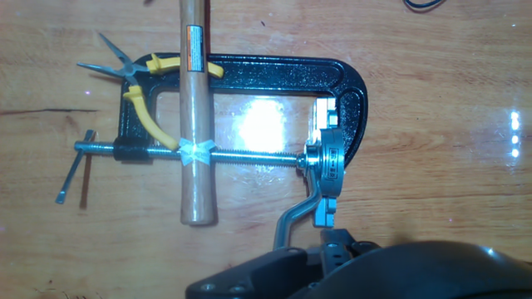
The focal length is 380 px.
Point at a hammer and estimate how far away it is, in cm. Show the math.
Location: (198, 206)
Opposite edges: (180, 112), (211, 112)
Span in pixels = 211 − 180 = 31 px
Actual span ≈ 3.4 cm
Depth = focal length × actual span / span in pixels = 380 × 3.4 / 31 = 41.7 cm
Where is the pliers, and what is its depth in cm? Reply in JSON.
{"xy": [160, 66], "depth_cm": 44.3}
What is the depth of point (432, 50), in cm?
47.0
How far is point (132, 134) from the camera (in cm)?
44.5
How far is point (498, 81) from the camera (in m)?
0.466
